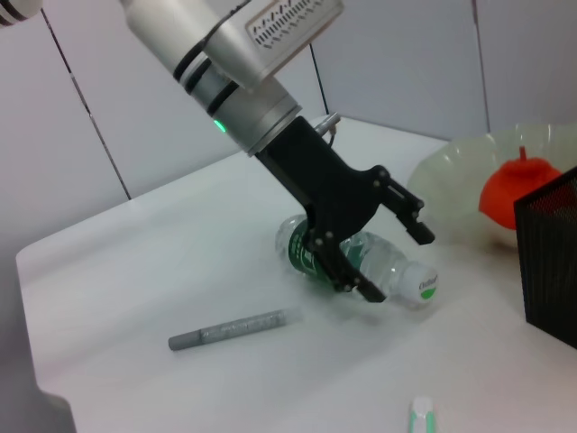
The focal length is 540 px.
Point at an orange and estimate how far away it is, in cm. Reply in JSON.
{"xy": [518, 185], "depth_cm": 50.9}
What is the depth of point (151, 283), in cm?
64.7
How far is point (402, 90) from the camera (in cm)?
82.0
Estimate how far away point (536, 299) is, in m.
0.410
